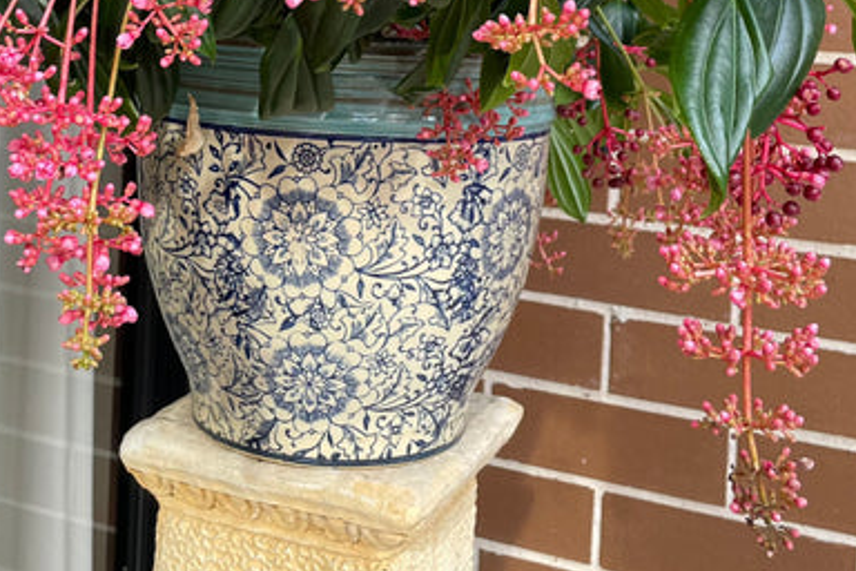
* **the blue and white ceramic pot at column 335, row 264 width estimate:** 0.30 m
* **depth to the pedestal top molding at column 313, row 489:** 1.41 m
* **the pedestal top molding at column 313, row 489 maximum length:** 0.24 m
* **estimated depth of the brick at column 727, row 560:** 1.92 m
